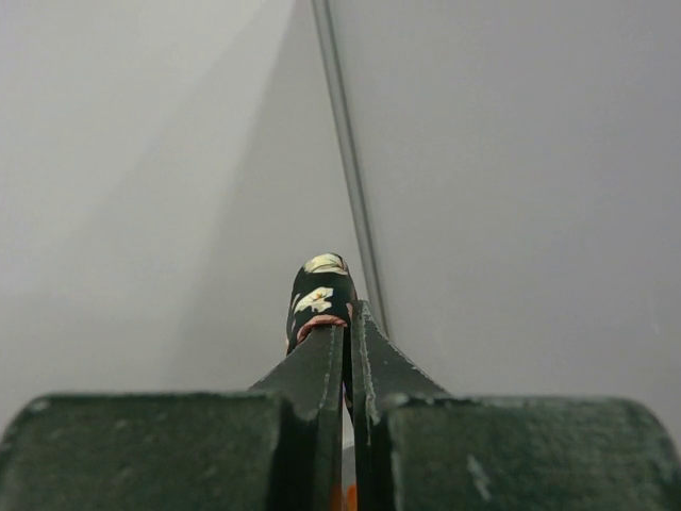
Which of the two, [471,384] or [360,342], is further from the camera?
[471,384]

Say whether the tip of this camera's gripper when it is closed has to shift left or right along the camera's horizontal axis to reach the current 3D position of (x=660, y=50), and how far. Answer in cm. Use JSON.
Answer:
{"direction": "right", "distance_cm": 18.7}

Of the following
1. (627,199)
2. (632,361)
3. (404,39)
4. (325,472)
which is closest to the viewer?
(325,472)

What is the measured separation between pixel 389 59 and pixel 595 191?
35.3 centimetres

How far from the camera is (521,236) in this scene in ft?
1.43

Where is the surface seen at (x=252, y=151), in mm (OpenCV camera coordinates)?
(-142, -169, 755)

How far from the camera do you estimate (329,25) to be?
73.0 centimetres

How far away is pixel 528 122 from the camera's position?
38.7cm

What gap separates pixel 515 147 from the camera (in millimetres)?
410

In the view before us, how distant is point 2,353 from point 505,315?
749 mm

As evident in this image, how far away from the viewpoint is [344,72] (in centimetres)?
74.8

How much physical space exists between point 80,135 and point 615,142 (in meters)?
0.68

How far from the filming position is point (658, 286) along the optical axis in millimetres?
309

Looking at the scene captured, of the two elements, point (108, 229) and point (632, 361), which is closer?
point (632, 361)

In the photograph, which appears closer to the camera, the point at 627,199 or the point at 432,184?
the point at 627,199

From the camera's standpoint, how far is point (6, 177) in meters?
0.66

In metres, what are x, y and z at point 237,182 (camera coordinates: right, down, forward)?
(-0.168, -0.120, 0.763)

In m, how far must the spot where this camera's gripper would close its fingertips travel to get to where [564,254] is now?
0.30

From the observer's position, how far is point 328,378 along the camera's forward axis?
0.276 ft

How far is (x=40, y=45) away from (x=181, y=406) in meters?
0.77

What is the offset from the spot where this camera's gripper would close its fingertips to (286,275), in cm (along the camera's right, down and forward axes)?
(-9.9, 1.9, 69.3)

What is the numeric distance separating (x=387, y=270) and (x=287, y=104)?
0.33m

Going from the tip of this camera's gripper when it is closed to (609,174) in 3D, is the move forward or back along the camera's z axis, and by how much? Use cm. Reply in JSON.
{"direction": "forward", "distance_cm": 17.1}

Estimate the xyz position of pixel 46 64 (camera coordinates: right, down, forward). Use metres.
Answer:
(-0.399, -0.260, 0.632)

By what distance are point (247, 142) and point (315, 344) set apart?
69.1 cm

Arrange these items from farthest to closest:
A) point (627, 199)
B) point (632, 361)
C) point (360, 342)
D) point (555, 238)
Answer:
point (555, 238) > point (632, 361) > point (627, 199) > point (360, 342)

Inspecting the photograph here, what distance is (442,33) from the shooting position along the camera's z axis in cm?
47.4
